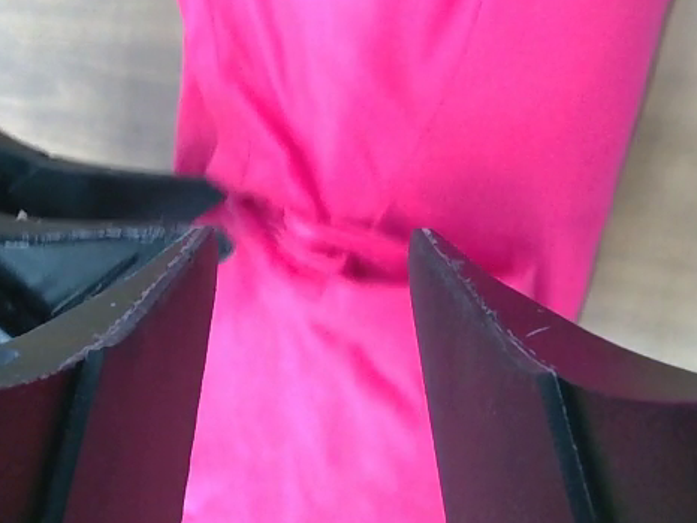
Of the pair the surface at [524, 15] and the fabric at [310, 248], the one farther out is the fabric at [310, 248].
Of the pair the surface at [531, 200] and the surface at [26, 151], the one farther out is the surface at [26, 151].
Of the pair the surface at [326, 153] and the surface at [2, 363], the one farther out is the surface at [326, 153].
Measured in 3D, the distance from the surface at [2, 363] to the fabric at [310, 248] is 16 centimeters.
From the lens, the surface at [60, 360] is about 7 centimeters away.
